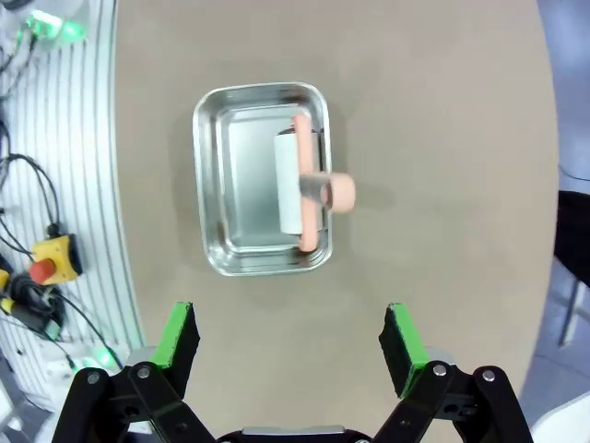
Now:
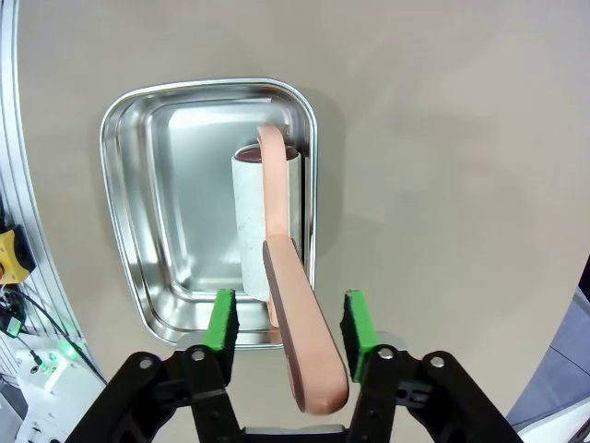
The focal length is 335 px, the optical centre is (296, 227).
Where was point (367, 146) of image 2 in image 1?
[360, 133]
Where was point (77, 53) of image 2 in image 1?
[164, 75]
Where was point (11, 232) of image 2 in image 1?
[66, 237]
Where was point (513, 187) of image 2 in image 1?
[471, 158]
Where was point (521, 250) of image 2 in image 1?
[490, 210]
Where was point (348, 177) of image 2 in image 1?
[350, 155]
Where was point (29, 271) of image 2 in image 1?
[77, 276]
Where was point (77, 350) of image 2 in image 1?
[113, 355]
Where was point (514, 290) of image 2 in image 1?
[494, 246]
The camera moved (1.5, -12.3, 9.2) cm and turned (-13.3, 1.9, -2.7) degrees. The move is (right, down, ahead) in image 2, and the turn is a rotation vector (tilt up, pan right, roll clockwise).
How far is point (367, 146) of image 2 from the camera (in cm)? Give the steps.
Same point in image 1: (360, 133)
Lens distortion: small
Without the rotation = (360, 133) rotated by (13.3, -1.9, 2.7) degrees = (361, 46)
Disparity in y = 46 − 146 = -100 px
Pixels from centre = 46 − 227 = -181 px
Depth = (focal length × move down − pixels from centre × move ahead) / disparity = (335 × (-12.3) − (-181) × 9.2) / (-100) = (-4120.5 − (-1665.2)) / (-100) = -2455.3 / (-100) = 24.6 cm
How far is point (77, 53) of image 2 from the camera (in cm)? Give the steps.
Same point in image 1: (164, 75)
Lens distortion: too large to triangulate
Depth by eye ≈ 19.2 cm
